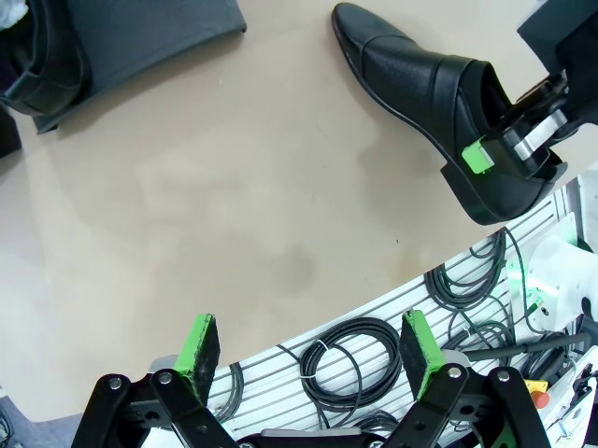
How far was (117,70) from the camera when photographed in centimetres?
23.9

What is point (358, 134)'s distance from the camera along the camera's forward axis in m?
0.339

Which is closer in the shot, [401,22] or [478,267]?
[401,22]

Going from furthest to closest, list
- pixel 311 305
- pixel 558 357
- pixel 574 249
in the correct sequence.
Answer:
pixel 558 357 > pixel 574 249 > pixel 311 305

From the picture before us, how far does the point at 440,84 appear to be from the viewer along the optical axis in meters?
0.235

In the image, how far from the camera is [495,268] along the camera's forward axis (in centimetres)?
54.7

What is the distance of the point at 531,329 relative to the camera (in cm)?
54.9

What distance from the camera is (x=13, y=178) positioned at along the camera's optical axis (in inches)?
11.32

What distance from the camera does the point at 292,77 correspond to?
1.050 ft

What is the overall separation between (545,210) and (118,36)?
74.9 cm

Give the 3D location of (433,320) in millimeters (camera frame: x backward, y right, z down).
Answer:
(-555, 241, 168)

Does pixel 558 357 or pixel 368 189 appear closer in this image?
pixel 368 189

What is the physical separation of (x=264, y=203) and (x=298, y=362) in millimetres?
312

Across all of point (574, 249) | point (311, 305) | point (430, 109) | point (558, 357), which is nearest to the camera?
point (430, 109)

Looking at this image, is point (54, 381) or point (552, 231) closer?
point (54, 381)

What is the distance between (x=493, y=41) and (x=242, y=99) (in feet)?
1.097

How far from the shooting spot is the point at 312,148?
1.098 ft

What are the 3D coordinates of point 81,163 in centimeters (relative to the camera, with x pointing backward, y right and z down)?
(-30.1, -22.6, -6.5)

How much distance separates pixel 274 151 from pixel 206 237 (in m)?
0.110

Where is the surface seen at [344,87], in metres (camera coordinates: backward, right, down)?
(-0.329, 0.048, -0.144)

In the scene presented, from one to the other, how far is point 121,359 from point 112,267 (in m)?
0.114

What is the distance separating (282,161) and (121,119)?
0.172 m

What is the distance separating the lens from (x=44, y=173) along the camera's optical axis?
0.294 m
